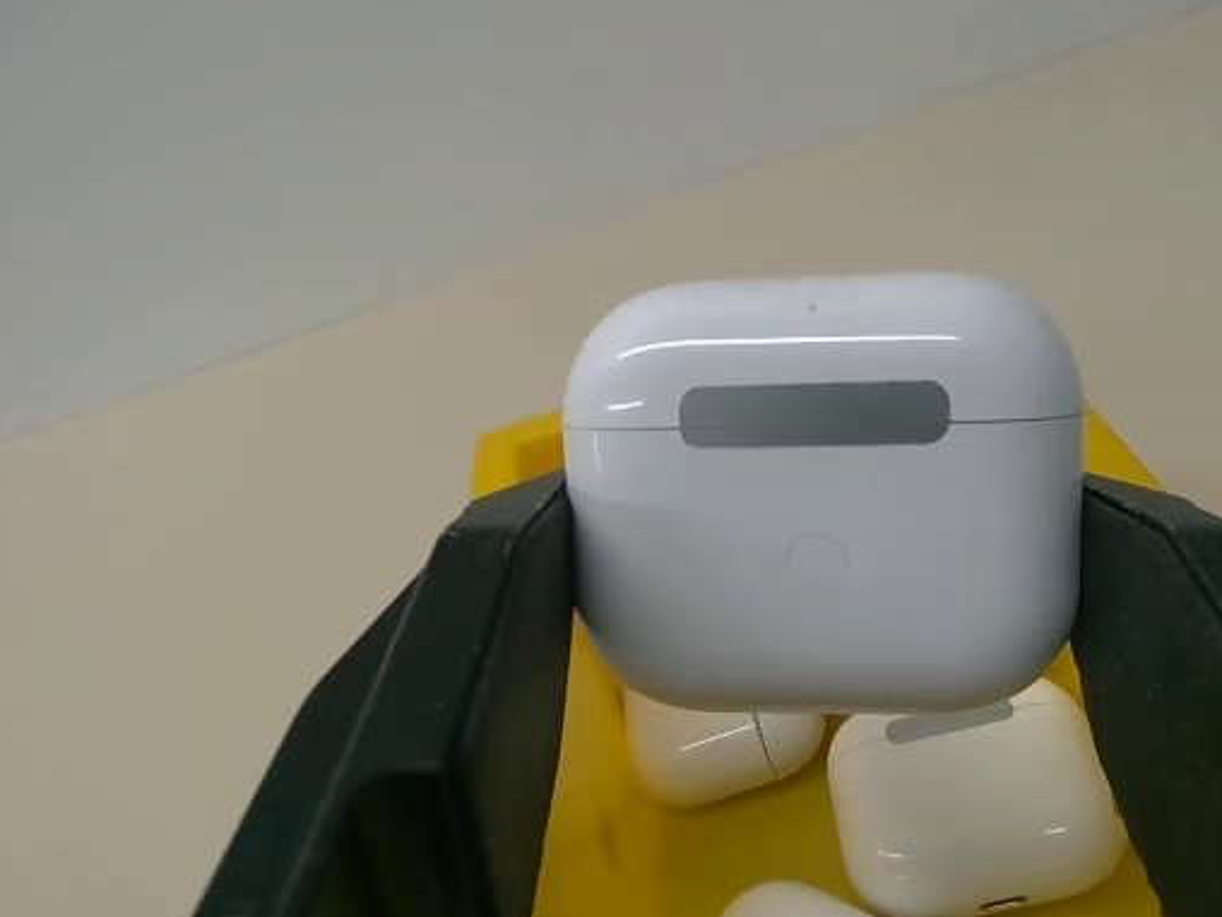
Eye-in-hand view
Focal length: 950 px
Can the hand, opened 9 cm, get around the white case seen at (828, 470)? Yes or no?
yes
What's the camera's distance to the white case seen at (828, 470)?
8.6 cm
